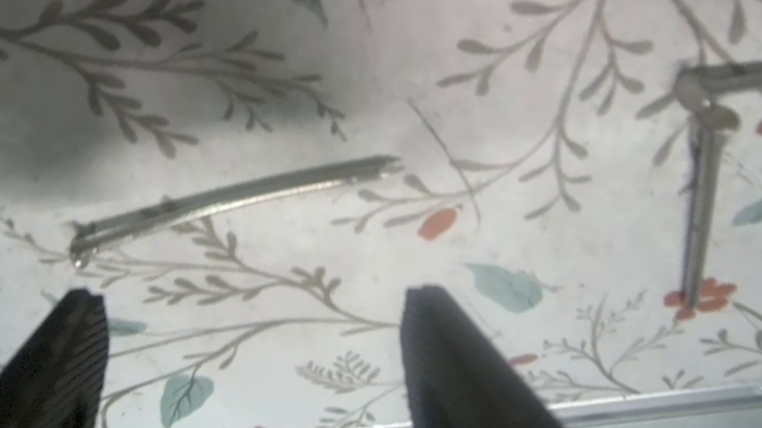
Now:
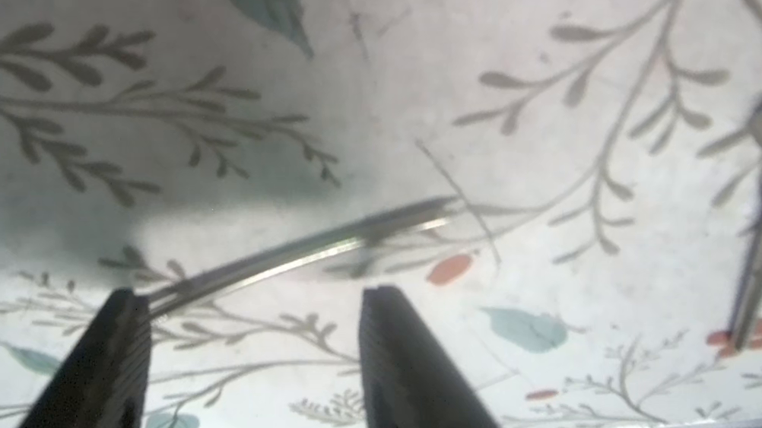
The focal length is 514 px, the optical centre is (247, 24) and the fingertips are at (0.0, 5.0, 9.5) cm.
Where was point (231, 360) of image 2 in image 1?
[247, 317]
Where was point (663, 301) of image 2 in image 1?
[622, 259]
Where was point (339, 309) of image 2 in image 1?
[343, 263]
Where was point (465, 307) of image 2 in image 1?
[451, 263]
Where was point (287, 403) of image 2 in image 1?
[295, 365]
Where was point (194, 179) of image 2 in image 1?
[226, 132]
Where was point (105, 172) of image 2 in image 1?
[154, 125]
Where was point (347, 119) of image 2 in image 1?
[353, 79]
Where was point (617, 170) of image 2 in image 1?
[572, 129]
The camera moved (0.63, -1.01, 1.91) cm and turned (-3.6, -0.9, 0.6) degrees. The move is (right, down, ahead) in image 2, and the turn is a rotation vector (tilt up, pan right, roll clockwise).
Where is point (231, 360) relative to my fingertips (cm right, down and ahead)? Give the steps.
In image 1: (247, 317)
Lens distortion: small
With the camera's turn undone = (247, 317) rotated by (3.6, 0.9, -0.6) degrees = (258, 276)
Parallax in y = 276 - 360 = -84 px
Pixels from centre = 276 - 24 = 252 px
Depth = (focal length * move down - pixels from centre * move ahead) / parallax = (514 * (-1.01) - 252 * 1.91) / (-84) = (-519.14 - 481.32) / (-84) = -1000.46 / (-84) = 11.9 cm
Right of the camera ~ -0.4 cm
Down from the camera ~ 7.3 cm
Offset = (right, down, depth) - fingertips = (-0.4, 7.3, 11.9) - (0.0, 5.0, 9.5) = (-0.4, 2.3, 2.4) cm
Between the fingers? no
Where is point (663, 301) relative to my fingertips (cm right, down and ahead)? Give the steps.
In image 1: (622, 259)
Lens distortion: small
With the camera's turn undone = (622, 259) rotated by (3.6, 0.9, -0.6) degrees = (627, 220)
Parallax in y = 220 - 301 = -81 px
Pixels from centre = 220 - 24 = 196 px
Depth = (focal length * move down - pixels from centre * move ahead) / parallax = (514 * (-1.01) - 196 * 1.91) / (-81) = (-519.14 - 374.36) / (-81) = -893.5 / (-81) = 11.0 cm
Right of the camera ~ 8.9 cm
Down from the camera ~ 5.6 cm
Offset = (right, down, depth) - fingertips = (8.9, 5.6, 11.0) - (0.0, 5.0, 9.5) = (8.9, 0.6, 1.5) cm
Between the fingers? no
